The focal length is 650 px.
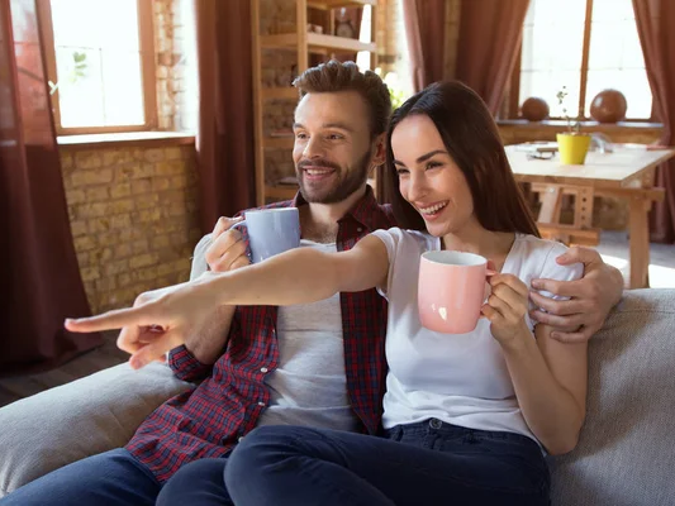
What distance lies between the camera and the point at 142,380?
4.74 feet

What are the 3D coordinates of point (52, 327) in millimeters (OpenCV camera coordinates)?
(-1300, 338, 2954)

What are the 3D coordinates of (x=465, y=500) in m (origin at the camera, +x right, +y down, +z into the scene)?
(0.20, 0.38, 0.99)

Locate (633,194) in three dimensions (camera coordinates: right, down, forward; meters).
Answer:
(1.69, -0.34, 3.69)

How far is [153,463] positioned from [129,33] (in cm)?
307

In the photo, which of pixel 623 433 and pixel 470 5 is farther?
pixel 470 5

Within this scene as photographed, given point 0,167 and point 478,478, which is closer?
point 478,478

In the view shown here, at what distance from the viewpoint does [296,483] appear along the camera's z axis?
90 cm

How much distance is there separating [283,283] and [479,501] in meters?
0.46

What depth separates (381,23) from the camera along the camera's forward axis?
5848 millimetres

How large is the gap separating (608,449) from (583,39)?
535 cm

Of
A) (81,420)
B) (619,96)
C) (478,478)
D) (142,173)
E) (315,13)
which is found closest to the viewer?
(478,478)

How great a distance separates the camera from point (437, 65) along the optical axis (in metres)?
5.70

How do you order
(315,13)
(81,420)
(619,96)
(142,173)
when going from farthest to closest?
1. (619,96)
2. (315,13)
3. (142,173)
4. (81,420)

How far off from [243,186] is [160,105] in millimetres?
697

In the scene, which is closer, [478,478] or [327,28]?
[478,478]

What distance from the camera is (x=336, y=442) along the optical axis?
101 centimetres

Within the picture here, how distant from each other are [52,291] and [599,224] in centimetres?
463

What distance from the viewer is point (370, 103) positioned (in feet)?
5.26

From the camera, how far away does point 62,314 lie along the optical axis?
9.95 ft

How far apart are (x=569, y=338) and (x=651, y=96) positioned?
514 cm

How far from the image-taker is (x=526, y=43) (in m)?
6.02

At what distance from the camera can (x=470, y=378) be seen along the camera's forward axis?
3.84ft
